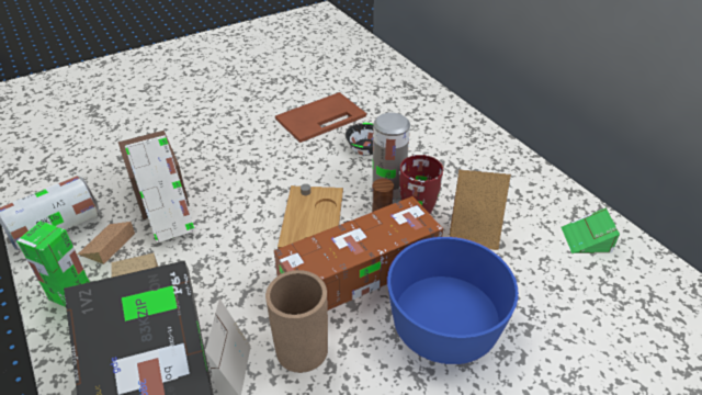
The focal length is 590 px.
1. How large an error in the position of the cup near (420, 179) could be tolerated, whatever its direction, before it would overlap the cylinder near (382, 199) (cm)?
1.0 centimetres
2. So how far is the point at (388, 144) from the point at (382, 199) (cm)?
8.0 centimetres
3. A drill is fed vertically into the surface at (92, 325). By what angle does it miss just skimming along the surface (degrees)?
63 deg
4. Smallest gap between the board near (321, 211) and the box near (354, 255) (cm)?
1.0 centimetres
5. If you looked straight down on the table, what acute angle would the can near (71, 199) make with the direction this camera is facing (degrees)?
51 deg
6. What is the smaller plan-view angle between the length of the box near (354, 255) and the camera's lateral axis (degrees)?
29 deg
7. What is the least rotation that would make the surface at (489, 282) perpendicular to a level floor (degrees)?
9 deg
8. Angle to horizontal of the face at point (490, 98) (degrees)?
90 deg
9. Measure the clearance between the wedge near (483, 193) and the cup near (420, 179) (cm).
2.7 centimetres
